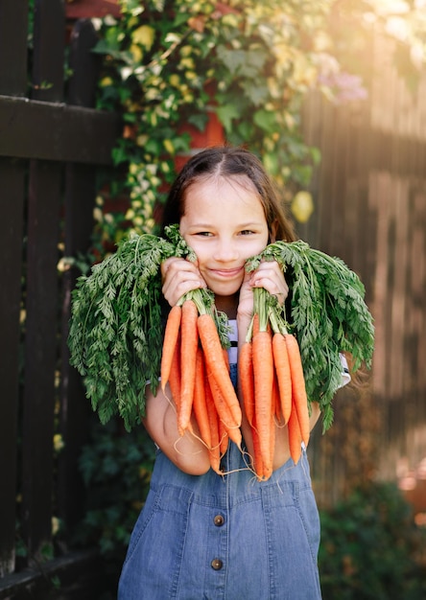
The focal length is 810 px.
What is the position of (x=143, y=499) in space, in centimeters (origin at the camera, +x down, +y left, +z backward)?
(83, 29, -334)

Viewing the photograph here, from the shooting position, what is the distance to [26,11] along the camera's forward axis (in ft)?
9.57

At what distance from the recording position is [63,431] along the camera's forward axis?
3.26 m

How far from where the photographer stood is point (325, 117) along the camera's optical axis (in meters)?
4.60

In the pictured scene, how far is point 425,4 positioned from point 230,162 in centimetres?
250

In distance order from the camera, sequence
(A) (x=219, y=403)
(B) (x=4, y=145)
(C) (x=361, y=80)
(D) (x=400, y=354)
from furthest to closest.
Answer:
1. (D) (x=400, y=354)
2. (C) (x=361, y=80)
3. (B) (x=4, y=145)
4. (A) (x=219, y=403)

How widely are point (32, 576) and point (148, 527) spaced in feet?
2.97

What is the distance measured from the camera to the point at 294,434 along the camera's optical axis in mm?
2209

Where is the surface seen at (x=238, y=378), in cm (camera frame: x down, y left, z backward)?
(22, -7, -223)

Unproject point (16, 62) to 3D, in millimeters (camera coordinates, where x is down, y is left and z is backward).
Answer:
(-855, 707, -2906)

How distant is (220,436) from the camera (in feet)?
7.23

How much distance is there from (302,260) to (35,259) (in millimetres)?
1272

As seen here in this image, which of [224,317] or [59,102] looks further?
[59,102]

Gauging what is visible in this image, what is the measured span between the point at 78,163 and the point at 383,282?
2765 mm

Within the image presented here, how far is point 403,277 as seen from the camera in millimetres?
5605

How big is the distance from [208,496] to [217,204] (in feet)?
2.69

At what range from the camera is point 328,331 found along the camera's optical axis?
84.9 inches

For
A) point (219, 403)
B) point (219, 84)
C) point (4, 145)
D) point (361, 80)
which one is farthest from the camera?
point (361, 80)

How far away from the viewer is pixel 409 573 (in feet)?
16.1

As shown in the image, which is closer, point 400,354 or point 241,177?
point 241,177

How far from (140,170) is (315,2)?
1190 millimetres

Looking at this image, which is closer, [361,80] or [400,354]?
[361,80]

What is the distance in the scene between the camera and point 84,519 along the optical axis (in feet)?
10.8
